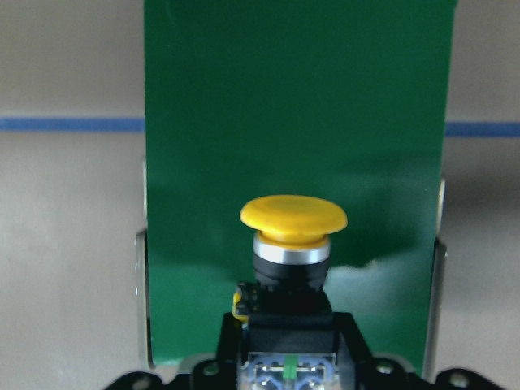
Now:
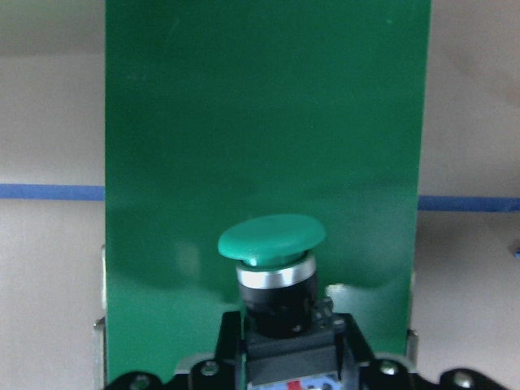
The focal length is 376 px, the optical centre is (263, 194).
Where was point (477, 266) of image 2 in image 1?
[509, 194]
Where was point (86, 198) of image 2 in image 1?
[126, 130]
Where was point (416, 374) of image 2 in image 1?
on the gripper
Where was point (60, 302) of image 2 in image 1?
[105, 229]
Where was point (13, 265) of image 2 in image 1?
[61, 194]
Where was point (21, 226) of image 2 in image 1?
[67, 157]
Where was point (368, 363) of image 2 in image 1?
on the gripper
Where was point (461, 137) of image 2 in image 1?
[495, 62]
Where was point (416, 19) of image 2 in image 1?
out of view
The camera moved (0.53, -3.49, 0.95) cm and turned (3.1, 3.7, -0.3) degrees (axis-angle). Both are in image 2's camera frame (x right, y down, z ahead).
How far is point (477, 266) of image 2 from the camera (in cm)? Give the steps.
Same point in image 1: (509, 194)
Lens distortion: small
Without the rotation = (509, 194) rotated by (-3.1, -3.7, 0.3) degrees = (476, 215)
Shift in y = 215 - 266 = -51 px
Pixels from centre = 215 - 194 = 21 px
Depth = (focal length · move down - pixels from centre · move ahead) / shift = (376 · (-3.49) - 21 · 0.95) / (-51) = (-1312.24 - 19.95) / (-51) = -1332.19 / (-51) = 26.1 cm
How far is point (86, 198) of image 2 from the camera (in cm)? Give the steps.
Same point in image 1: (126, 130)
Lens distortion: small
Without the rotation = (126, 130) rotated by (-3.1, -3.7, 0.3) degrees = (99, 149)
Shift in y = 149 - 198 = -49 px
Pixels from centre = 149 - 194 = -45 px
Depth = (focal length · move down - pixels from centre · move ahead) / shift = (376 · (-3.49) - (-45) · 0.95) / (-49) = (-1312.24 - (-42.75)) / (-49) = -1269.49 / (-49) = 25.9 cm
